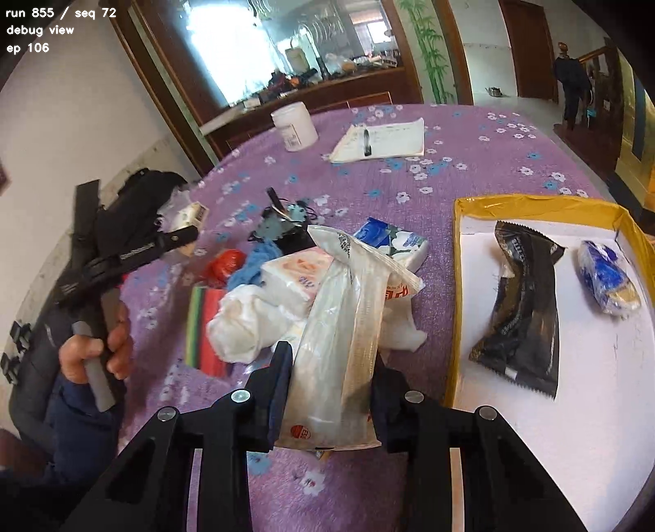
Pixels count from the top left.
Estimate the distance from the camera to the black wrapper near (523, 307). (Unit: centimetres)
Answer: 12.5
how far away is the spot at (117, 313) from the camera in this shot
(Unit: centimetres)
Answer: 18.7
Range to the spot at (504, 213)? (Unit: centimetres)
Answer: 19.0
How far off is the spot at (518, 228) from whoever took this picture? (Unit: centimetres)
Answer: 15.8
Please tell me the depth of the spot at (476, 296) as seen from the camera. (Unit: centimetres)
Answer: 18.0
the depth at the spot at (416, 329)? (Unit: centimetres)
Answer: 18.5
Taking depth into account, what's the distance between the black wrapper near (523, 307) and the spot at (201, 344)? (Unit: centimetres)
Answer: 26.3
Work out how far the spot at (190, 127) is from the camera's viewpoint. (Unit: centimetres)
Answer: 133.9
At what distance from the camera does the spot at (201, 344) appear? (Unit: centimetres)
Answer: 21.1
